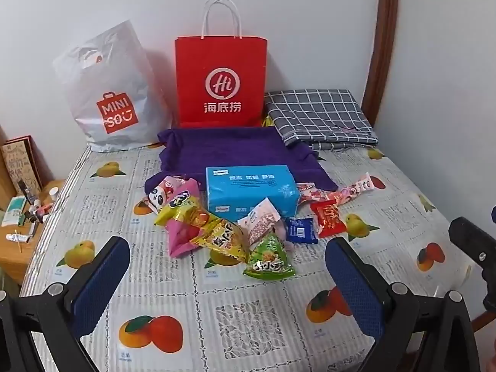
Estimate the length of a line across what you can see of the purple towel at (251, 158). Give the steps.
Physical size ≈ 34.2 cm
Edge pixels: (161, 160), (316, 158)
Size in pixels = sqrt((316 - 161)^2 + (160 - 158)^2) = 155 px
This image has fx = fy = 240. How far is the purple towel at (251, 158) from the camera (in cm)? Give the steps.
Distance = focal length * physical size / size in pixels = 240 * 34.2 / 155 = 53.0 cm
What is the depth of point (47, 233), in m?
0.333
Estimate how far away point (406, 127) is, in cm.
62.0
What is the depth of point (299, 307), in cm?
26.6
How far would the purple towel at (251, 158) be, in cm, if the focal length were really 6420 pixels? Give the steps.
Distance = focal length * physical size / size in pixels = 6420 * 34.2 / 155 = 1416.5 cm
